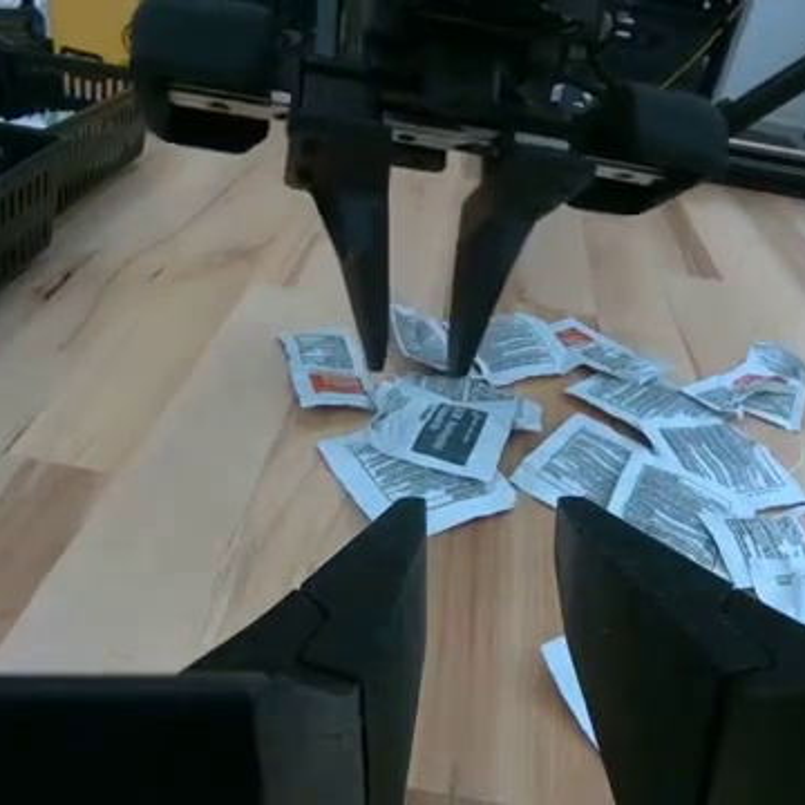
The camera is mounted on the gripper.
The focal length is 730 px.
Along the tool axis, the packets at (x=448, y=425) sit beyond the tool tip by 16.3 centimetres.
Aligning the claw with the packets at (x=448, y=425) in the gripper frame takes 0.4 centimetres to the left and 4.6 centimetres down.
